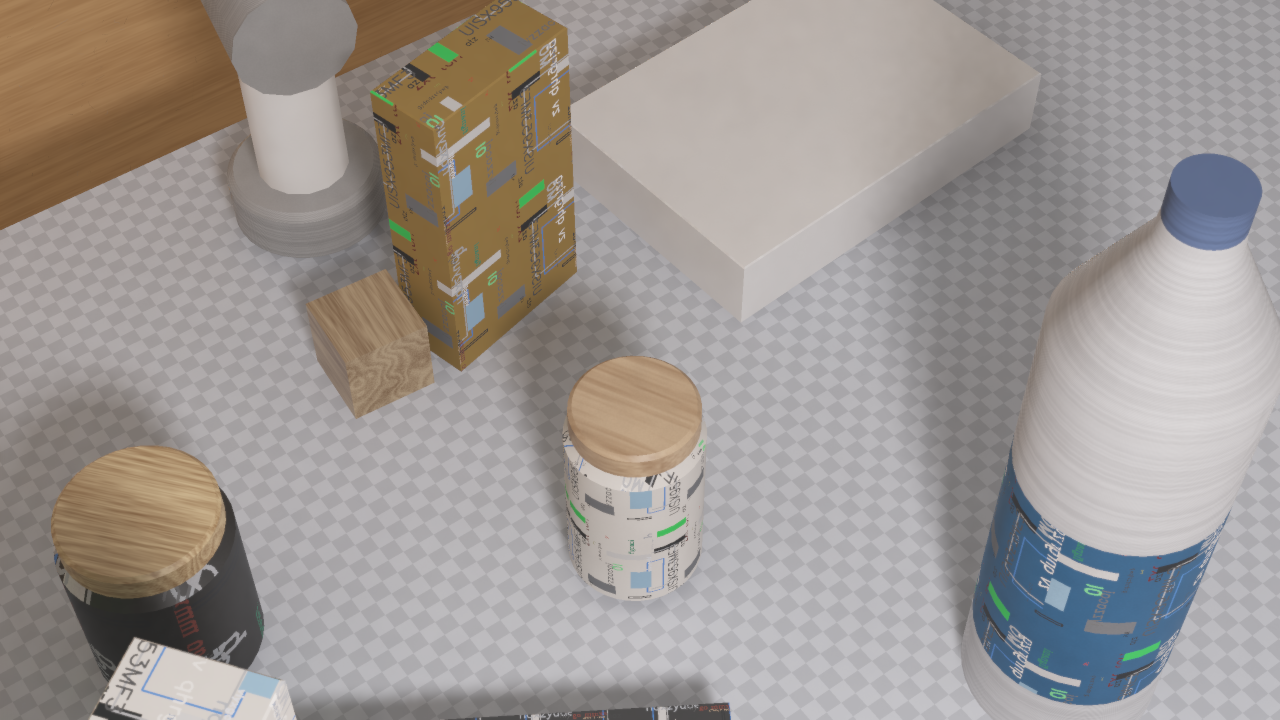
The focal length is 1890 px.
Which is farther from the spot the photo was taken from, the box near <794, 135> or the jar near <634, 477>? Use a full sentence.
Answer:
Ranking the box near <794, 135> and the jar near <634, 477> by depth, the farther comes out as the box.
Which is nearer to the camera, would you say: the point at <682, 485> or the point at <742, 103>? Use a full sentence.
Answer:
Of the two, the point at <682, 485> and the point at <742, 103>, the one nearest the camera is the point at <682, 485>.
Check whether the distance from the camera to the point at <454, 267> exceeds 500 mm.
Answer:
Yes
